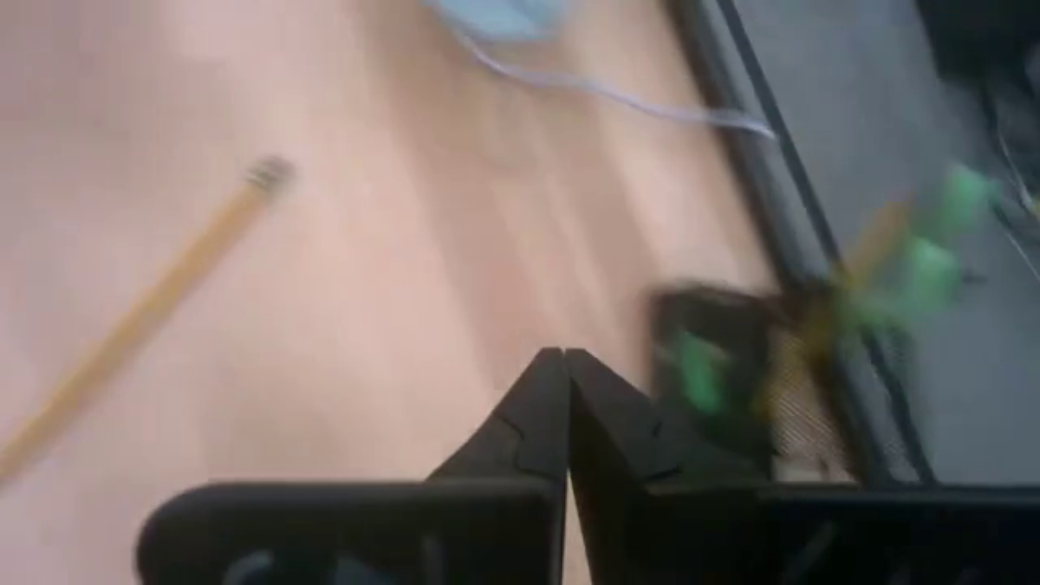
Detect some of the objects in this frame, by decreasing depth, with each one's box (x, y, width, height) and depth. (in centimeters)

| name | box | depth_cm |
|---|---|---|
| white cord | [450, 24, 327, 116] | 39.5 |
| green plastic object | [674, 332, 51, 82] | 34.1 |
| yellow pencil | [0, 158, 291, 325] | 27.1 |

